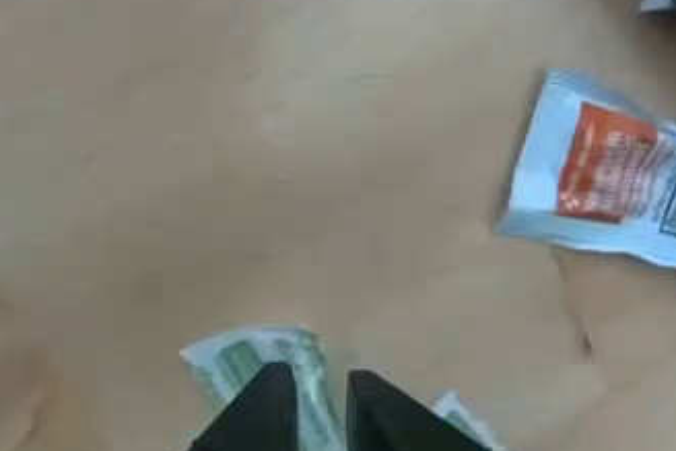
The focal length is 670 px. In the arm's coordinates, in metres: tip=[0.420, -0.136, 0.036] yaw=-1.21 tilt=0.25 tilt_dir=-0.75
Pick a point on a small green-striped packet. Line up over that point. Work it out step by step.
Small green-striped packet: at (227, 357)
Spot straight below the gripper: (294, 348)
Gap right in the image ≈ -0.013 m
Gap up in the image ≈ 0.000 m
Image right, in the arm's axes = (cos(yaw), sin(yaw)) = (cos(-1.21), sin(-1.21)) = (0.353, -0.936)
Image up, in the arm's axes = (-sin(yaw), cos(yaw)) = (0.936, 0.353)
Move = gap right × image right + gap up × image up = -0.013 × (0.353, -0.936) + 0.000 × (0.936, 0.353) = (-0.005, 0.012) m
Target = tip + move = (0.420, -0.136) + (-0.005, 0.012) = (0.415, -0.124) m
Length of the move = √((-0.005)² + 0.012²) = 0.013 m
Lined up to begin with (within 0.02 m)? 0.013 < 0.02, so yes
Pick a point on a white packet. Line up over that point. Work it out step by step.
White packet: at (654, 190)
Spot straight below the gripper: (294, 348)
Gap right in the image ≈ 0.069 m
Gap up in the image ≈ 0.031 m
Image right, in the arm's axes = (cos(yaw), sin(yaw)) = (cos(-1.21), sin(-1.21)) = (0.353, -0.936)
Image up, in the arm's axes = (-sin(yaw), cos(yaw)) = (0.936, 0.353)
Move = gap right × image right + gap up × image up = 0.069 × (0.353, -0.936) + 0.031 × (0.936, 0.353) = (0.053, -0.054) m
Target = tip + move = (0.420, -0.136) + (0.053, -0.054) = (0.473, -0.190) m
Length of the move = √(0.053² + (-0.054)²) = 0.076 m
Lined up to begin with (within 0.02 m)? 0.076 ≥ 0.02, so no
